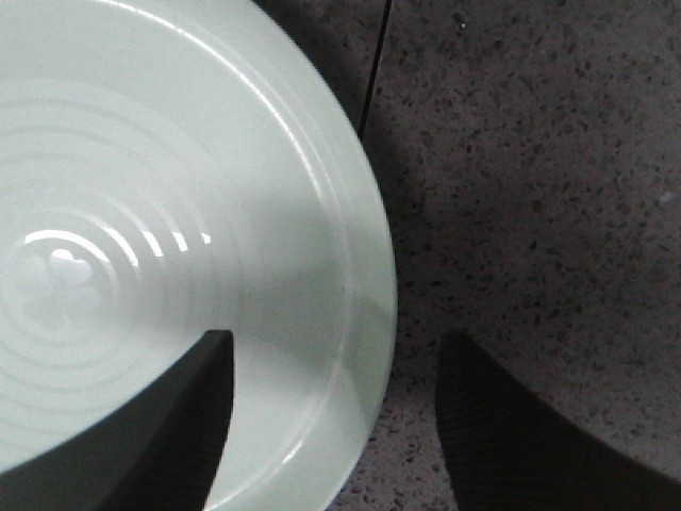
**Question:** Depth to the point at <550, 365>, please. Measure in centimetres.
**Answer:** It's about 16.1 centimetres away.

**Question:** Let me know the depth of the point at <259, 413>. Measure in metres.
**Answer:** It's roughly 0.156 metres from the lens.

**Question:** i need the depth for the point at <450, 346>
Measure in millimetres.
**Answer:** I'd say 110 millimetres.

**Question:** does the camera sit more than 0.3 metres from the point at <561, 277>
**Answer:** no

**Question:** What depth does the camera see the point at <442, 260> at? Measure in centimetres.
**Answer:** It's roughly 15.4 centimetres from the lens.

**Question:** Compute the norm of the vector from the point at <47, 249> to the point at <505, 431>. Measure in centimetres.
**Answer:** My estimate is 12.8 centimetres.

